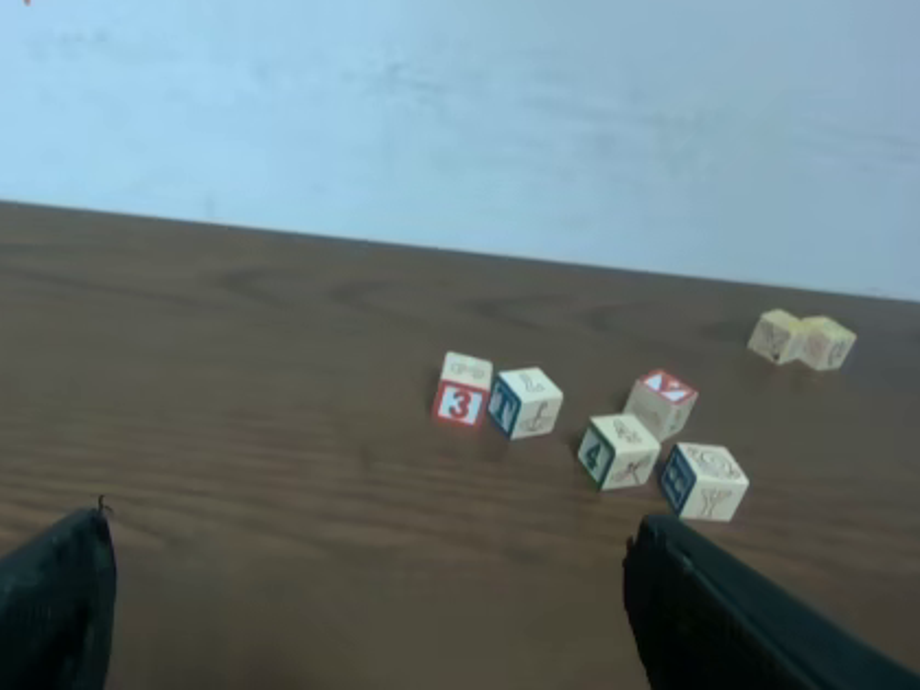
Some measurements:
left/right shift for the plain whitish block @ (618, 452) = Right: 13.1 cm.
the red-faced cube @ (463, 391) L/R = Right.
gripper advance to level with the plain whitish block @ (618, 452) = 23.1 cm.
